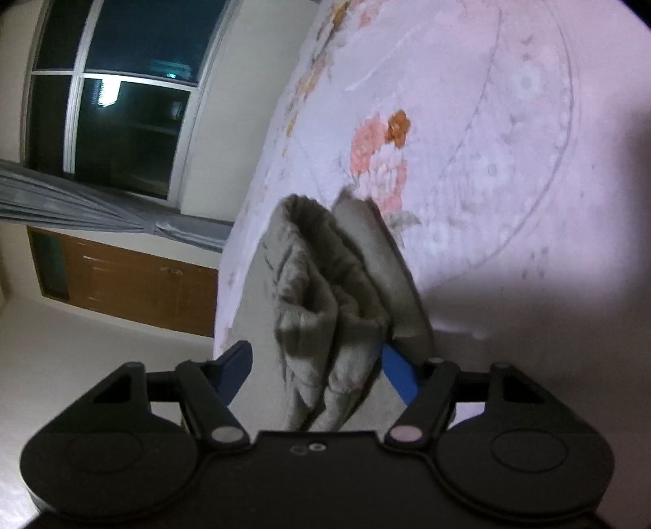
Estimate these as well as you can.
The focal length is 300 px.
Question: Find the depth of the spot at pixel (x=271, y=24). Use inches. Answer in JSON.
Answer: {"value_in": 46.9}

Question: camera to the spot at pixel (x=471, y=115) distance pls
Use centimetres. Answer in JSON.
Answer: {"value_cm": 12.6}

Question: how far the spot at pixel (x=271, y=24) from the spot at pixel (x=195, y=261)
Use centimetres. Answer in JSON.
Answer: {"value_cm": 169.2}

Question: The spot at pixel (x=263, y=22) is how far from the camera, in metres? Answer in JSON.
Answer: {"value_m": 1.176}

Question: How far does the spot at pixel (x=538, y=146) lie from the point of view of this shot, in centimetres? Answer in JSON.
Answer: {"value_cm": 9.0}

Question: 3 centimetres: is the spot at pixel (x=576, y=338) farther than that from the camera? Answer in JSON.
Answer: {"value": true}

